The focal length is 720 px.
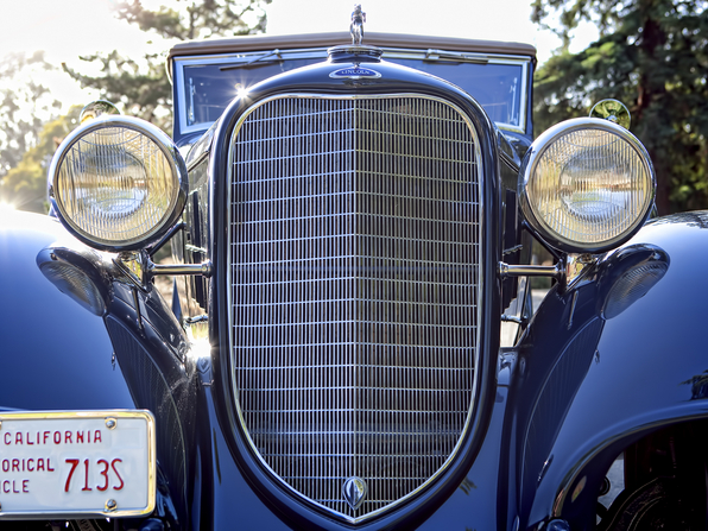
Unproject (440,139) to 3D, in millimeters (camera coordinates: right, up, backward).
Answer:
(222, 325, -1854)

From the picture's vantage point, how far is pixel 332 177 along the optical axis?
1814mm

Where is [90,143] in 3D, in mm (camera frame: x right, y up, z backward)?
(-651, 303, -1777)

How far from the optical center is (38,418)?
1.49 meters

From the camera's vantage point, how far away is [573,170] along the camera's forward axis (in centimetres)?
181

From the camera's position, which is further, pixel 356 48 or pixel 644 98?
pixel 644 98

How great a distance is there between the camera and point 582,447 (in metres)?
1.57

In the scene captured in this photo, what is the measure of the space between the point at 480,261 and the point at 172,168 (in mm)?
824

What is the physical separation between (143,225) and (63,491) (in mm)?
676

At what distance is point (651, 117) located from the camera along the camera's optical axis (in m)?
12.9

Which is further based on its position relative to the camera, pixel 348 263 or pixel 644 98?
pixel 644 98

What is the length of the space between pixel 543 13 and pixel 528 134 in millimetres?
13288

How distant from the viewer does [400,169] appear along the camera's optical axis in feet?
6.01

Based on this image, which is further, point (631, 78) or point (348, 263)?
point (631, 78)

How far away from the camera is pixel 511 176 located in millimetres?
2658

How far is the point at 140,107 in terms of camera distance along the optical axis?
1791 cm

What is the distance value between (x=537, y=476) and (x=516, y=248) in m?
0.95

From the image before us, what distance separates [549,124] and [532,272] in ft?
41.3

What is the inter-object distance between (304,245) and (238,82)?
2.03 m

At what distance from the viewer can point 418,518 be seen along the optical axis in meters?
1.62

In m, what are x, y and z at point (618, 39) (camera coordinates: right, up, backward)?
(5.09, 4.35, -13.83)
